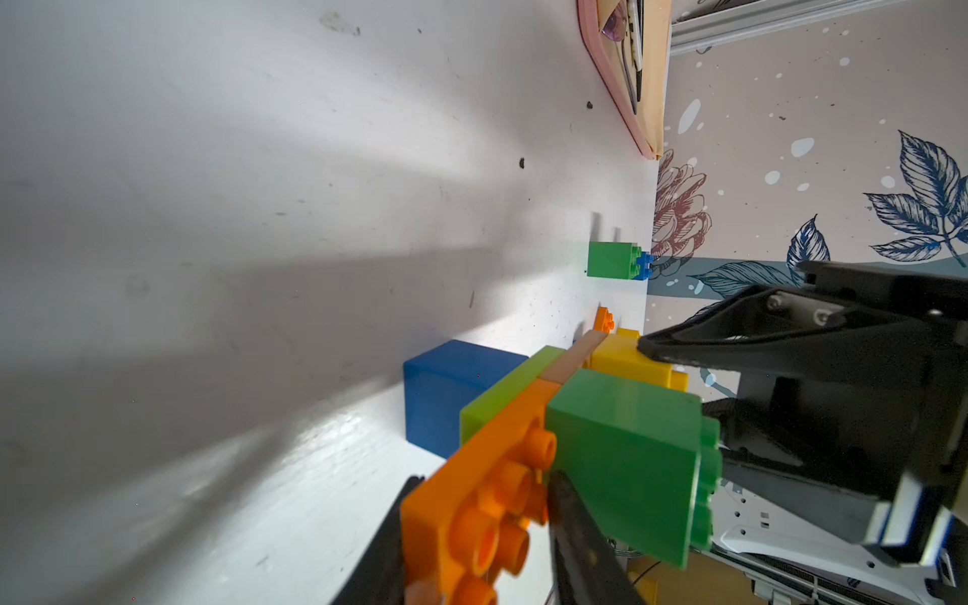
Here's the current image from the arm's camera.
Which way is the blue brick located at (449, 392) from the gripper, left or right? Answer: left
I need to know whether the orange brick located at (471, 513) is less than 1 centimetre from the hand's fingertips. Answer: No.
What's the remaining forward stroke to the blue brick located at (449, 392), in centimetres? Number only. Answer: 3.3
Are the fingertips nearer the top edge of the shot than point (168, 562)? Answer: Yes.
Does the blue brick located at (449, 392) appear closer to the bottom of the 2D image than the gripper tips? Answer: No.
